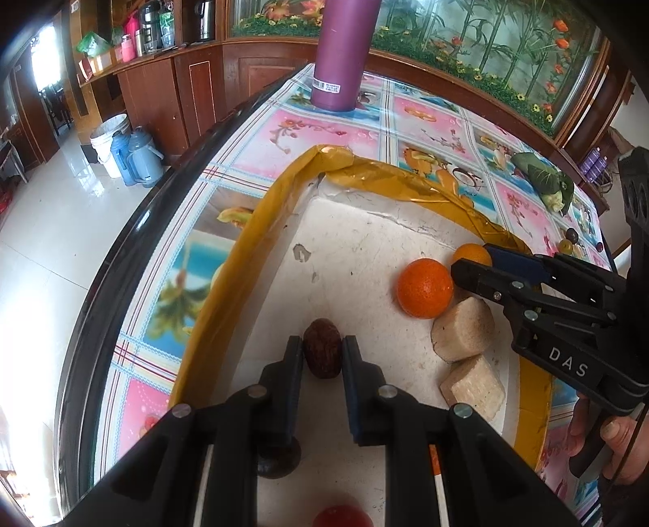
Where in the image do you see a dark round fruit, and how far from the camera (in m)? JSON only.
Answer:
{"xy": [280, 462], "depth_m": 0.085}

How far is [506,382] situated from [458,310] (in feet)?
0.27

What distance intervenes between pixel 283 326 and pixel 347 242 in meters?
0.07

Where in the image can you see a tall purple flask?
(341, 53)

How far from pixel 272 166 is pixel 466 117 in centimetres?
37.5

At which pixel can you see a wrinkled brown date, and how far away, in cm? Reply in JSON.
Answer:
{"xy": [323, 359], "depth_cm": 11.4}

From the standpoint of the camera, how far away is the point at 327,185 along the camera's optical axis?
0.16 m

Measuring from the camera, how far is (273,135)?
0.22 m

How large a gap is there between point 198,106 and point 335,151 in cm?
128.2

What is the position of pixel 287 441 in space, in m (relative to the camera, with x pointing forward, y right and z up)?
(0.061, -0.010, -0.047)

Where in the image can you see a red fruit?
(341, 517)

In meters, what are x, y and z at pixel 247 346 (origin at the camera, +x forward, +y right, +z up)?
(0.123, -0.038, -0.035)

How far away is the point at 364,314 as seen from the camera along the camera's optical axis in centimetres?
14.2

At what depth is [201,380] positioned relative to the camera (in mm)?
83

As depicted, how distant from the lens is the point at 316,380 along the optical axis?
0.12m

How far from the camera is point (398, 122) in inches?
10.83

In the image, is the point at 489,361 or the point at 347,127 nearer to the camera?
the point at 489,361

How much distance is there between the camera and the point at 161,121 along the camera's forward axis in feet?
3.03

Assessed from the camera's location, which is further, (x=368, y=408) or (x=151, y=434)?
(x=368, y=408)

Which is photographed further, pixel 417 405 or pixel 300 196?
pixel 300 196

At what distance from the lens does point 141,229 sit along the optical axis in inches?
5.74
